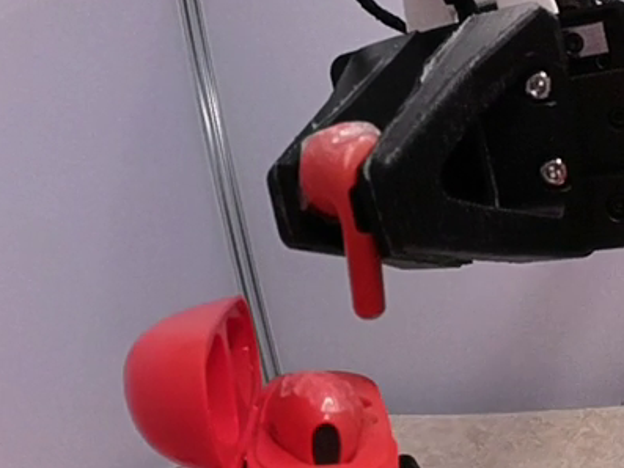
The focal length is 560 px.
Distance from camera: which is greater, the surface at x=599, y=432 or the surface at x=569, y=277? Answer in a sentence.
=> The surface at x=569, y=277 is further.
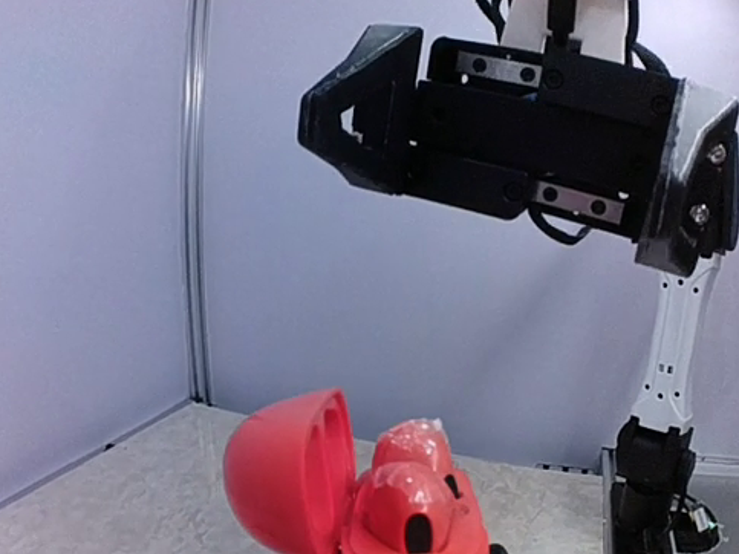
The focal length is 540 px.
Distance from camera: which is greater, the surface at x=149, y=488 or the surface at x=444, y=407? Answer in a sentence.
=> The surface at x=444, y=407 is further.
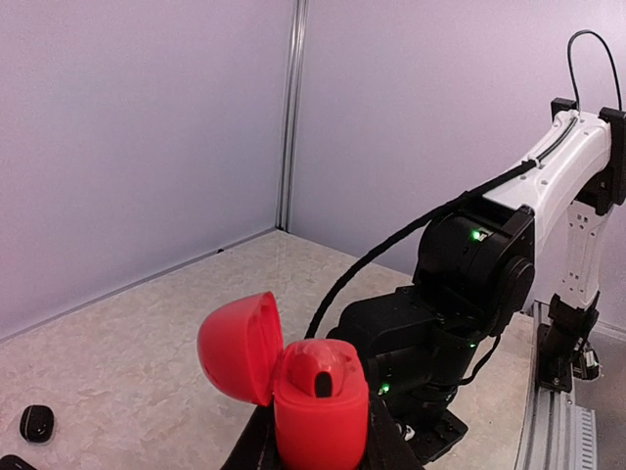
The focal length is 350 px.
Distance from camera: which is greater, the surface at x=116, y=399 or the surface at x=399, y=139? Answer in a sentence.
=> The surface at x=399, y=139 is further.
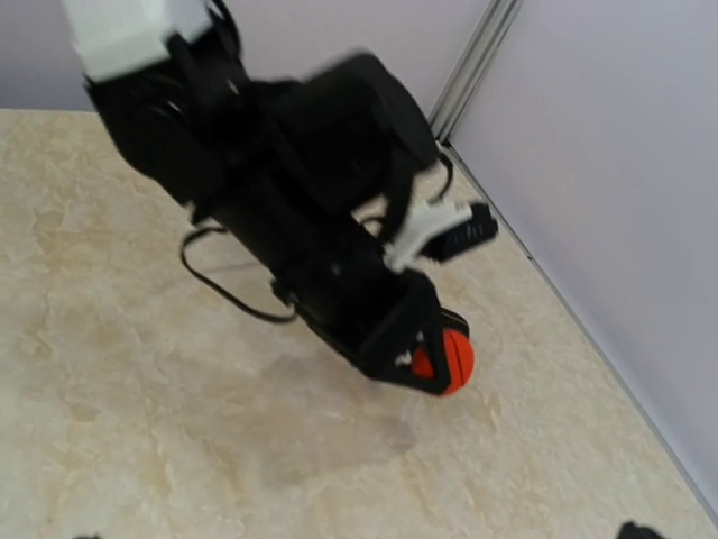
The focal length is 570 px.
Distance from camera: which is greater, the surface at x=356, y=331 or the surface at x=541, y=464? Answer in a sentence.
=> The surface at x=541, y=464 is further.
